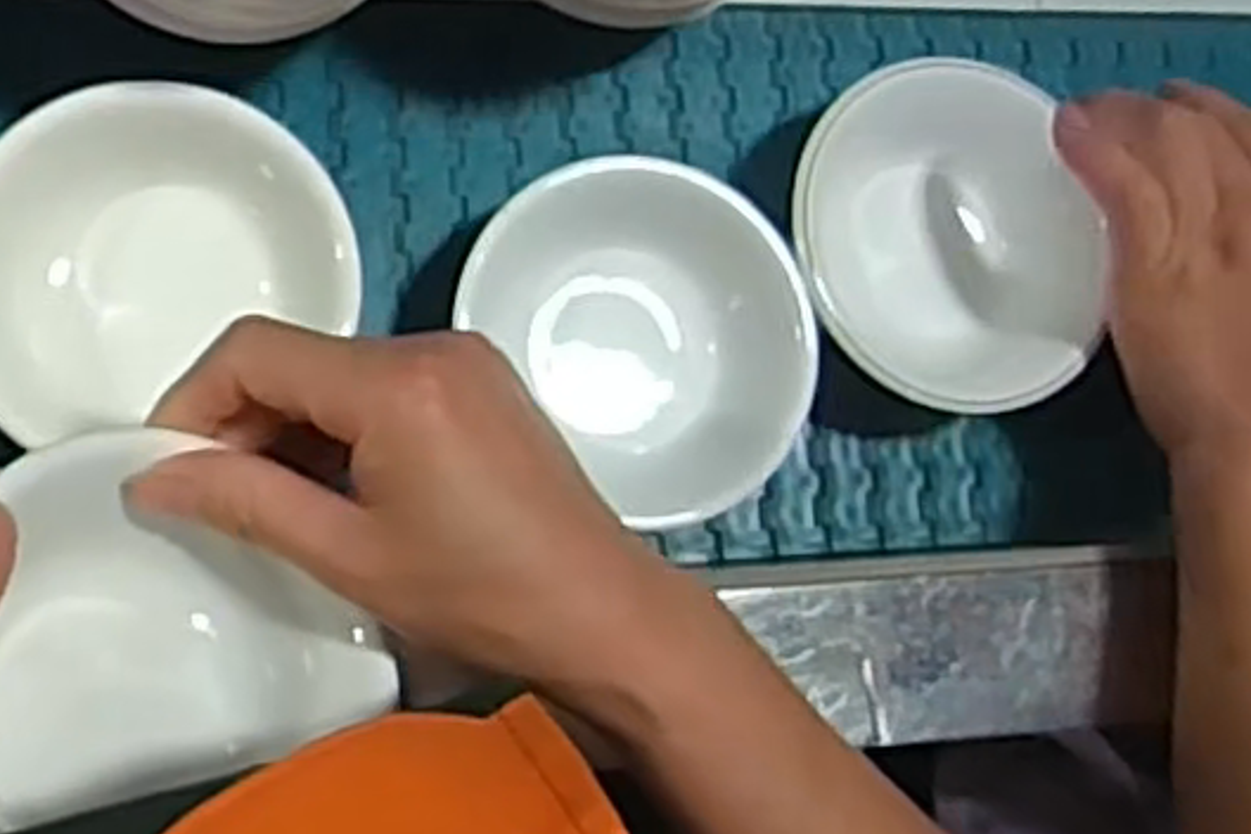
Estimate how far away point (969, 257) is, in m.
0.484
